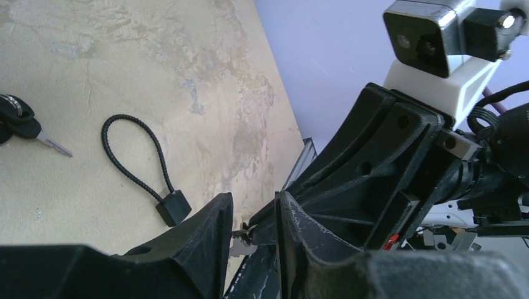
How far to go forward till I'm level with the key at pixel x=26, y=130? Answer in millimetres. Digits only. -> 71
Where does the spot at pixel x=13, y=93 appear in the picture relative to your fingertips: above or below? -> above
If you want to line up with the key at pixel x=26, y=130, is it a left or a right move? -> left
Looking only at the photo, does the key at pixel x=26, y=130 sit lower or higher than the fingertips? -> higher
